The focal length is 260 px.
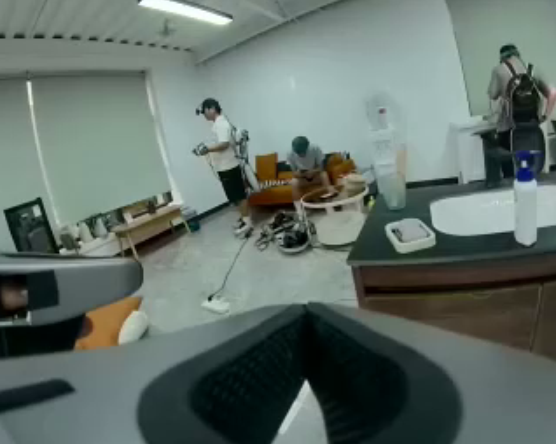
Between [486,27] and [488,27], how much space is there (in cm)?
2.1

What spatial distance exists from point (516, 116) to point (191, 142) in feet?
13.692

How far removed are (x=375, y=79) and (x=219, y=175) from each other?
219.6 centimetres

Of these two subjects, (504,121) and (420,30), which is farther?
(420,30)

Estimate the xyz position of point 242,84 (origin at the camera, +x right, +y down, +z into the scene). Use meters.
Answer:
(-0.591, -2.088, 3.689)

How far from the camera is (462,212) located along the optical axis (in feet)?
2.054

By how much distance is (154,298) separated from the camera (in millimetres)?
2075

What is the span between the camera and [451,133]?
2499mm

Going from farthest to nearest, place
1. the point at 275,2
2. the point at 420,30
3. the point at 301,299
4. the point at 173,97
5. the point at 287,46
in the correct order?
the point at 173,97 > the point at 287,46 > the point at 275,2 > the point at 420,30 > the point at 301,299

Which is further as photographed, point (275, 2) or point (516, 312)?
point (275, 2)

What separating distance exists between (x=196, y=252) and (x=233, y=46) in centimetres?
311.7

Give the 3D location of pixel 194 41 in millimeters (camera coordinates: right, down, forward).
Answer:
(-1357, -2722, 3401)

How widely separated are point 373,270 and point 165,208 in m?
3.382

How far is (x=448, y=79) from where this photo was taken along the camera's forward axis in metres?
2.298

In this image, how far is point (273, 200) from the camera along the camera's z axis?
131.59 inches

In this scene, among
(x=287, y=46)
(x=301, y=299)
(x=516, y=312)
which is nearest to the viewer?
(x=516, y=312)

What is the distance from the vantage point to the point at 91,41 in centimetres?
251.9

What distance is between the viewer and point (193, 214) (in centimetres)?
360.9

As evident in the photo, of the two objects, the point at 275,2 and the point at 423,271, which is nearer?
the point at 423,271

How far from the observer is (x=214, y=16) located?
2.181 m

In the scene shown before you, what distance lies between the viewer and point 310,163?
278.1cm

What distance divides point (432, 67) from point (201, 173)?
364.8 cm

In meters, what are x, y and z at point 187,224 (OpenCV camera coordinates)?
(-1.192, 0.053, 3.464)
